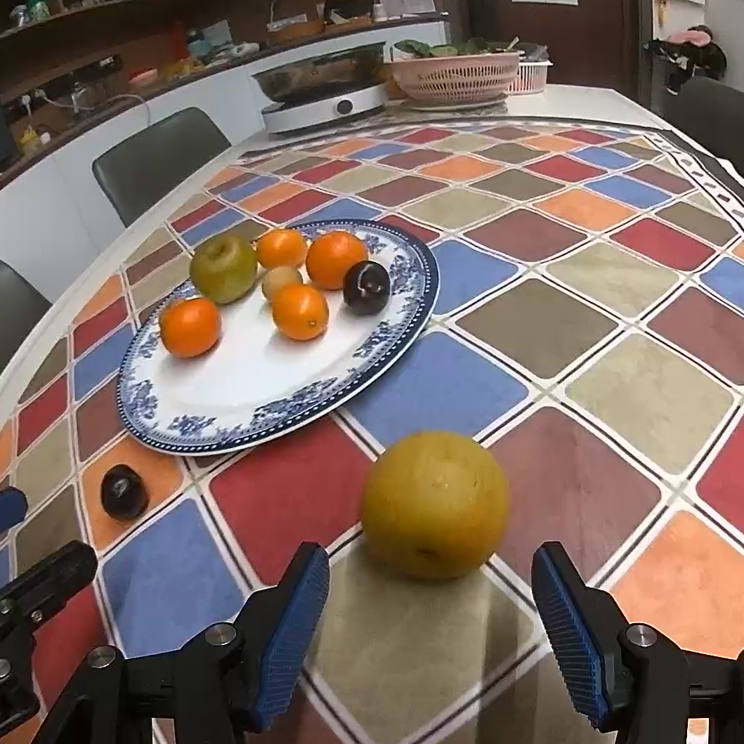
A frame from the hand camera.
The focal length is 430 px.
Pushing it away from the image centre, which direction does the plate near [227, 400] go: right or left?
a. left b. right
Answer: a
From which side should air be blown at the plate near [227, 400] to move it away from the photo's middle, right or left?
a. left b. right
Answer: b
